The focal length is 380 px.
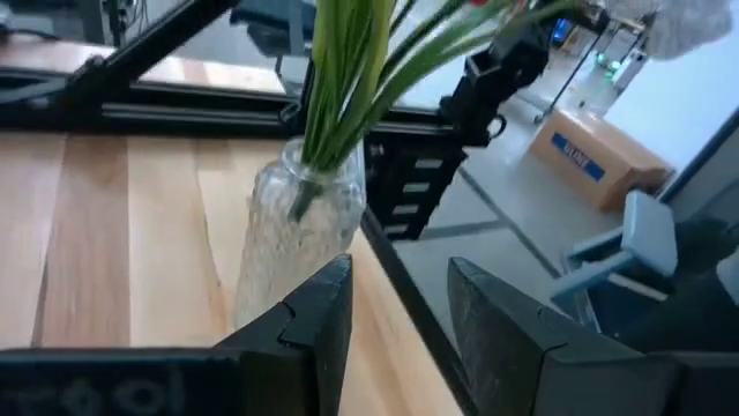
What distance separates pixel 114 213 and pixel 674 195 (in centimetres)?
225.5

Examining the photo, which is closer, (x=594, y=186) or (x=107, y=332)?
(x=107, y=332)

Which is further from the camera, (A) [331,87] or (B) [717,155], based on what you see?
(B) [717,155]

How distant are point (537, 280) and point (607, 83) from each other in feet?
11.049

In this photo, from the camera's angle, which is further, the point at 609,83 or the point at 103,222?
the point at 609,83

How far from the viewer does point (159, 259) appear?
25.6cm

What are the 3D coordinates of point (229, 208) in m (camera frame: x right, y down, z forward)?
(-0.119, -0.002, 0.313)

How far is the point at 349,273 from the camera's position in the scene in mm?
98

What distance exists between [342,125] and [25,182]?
0.268 meters

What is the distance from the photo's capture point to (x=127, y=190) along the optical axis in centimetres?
29.3

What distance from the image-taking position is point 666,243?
744mm

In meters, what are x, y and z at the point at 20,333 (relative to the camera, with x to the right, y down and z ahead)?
(-0.187, 0.065, 0.197)

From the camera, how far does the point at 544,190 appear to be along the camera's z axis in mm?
2413

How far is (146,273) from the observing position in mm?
246

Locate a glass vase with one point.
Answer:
(303, 220)

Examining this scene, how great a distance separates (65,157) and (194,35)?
144 millimetres

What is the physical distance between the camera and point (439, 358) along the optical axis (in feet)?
0.880

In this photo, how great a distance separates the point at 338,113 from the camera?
0.147 meters
